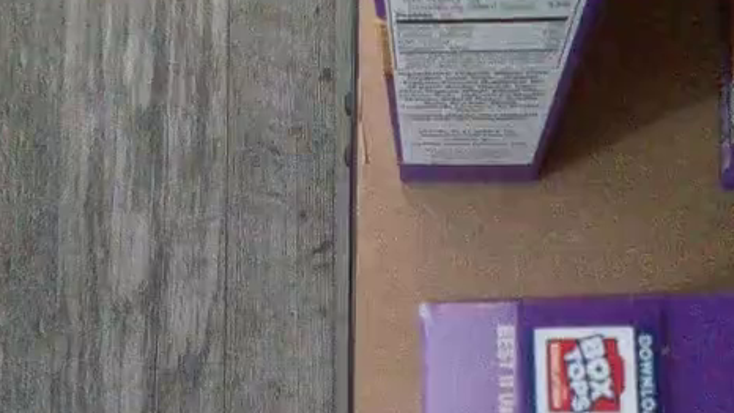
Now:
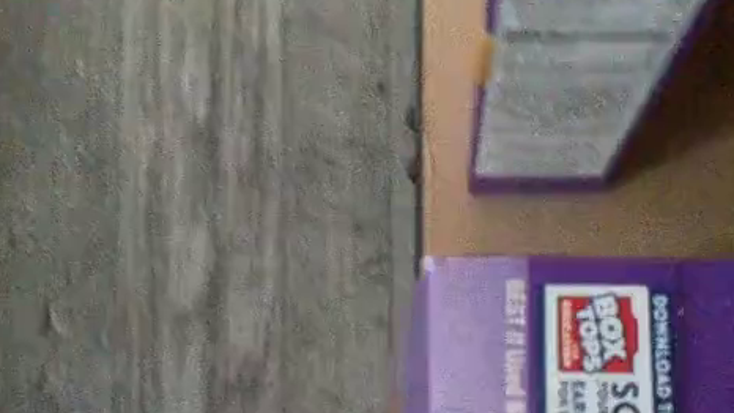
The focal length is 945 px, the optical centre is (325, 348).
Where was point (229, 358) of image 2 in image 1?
[169, 347]
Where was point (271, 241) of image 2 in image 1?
[213, 230]
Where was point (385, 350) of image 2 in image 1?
[326, 341]
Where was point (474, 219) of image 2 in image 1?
[406, 209]
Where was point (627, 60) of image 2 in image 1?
[530, 46]
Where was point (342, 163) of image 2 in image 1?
[285, 151]
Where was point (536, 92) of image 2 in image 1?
[445, 78]
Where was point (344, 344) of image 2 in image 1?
[285, 334]
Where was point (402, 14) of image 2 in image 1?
[346, 1]
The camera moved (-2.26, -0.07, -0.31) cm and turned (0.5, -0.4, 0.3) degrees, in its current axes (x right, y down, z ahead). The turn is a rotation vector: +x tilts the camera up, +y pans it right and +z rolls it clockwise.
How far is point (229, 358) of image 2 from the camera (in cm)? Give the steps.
In image 1: (169, 347)
Lens distortion: small
Without the rotation = (169, 347) rotated by (-0.5, 0.4, -0.3) degrees = (176, 356)
Shift in x = 176 - 229 = -53 px
Pixels from centre = 176 - 325 = -149 px
Depth = (focal length · move right - pixels from centre · move ahead) / shift = (945 · (-2.26) - (-149) · (-0.31)) / (-53) = (-2135.7 - 46.19) / (-53) = -2181.89 / (-53) = 41.2 cm
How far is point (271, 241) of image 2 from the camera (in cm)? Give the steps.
In image 1: (213, 230)
Lens distortion: small
Without the rotation = (213, 230) rotated by (-0.5, 0.4, -0.3) degrees = (219, 239)
Shift in x = 219 - 271 = -52 px
Pixels from centre = 219 - 325 = -106 px
Depth = (focal length · move right - pixels from centre · move ahead) / shift = (945 · (-2.26) - (-106) · (-0.31)) / (-52) = (-2135.7 - 32.86) / (-52) = -2168.56 / (-52) = 41.7 cm
